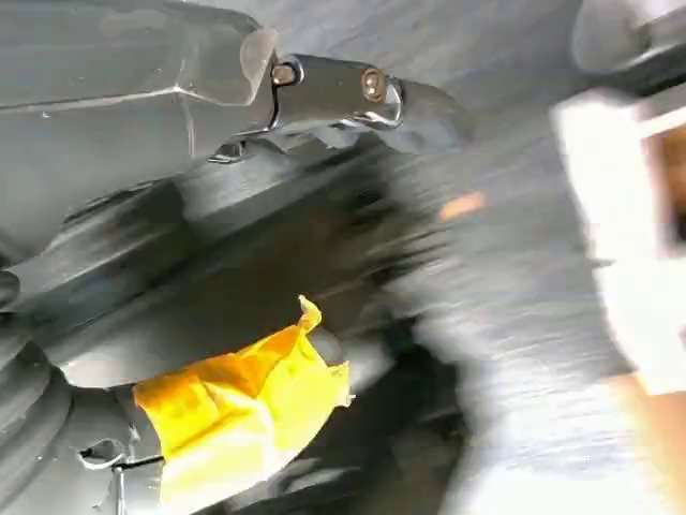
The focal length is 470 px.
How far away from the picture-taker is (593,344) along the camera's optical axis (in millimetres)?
744

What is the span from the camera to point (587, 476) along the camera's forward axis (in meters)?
0.884

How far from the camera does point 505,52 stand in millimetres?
569

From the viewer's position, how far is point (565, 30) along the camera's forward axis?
1.792 feet

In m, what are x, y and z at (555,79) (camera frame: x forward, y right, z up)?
(0.571, 0.259, 0.217)

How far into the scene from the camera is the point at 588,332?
734 mm

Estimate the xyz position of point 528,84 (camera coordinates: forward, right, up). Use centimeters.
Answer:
(57.9, 23.0, 21.4)

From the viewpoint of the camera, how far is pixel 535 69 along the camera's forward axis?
57.0cm

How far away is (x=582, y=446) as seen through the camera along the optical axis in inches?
33.55

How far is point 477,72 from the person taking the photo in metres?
0.582

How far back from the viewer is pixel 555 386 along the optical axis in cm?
80.4
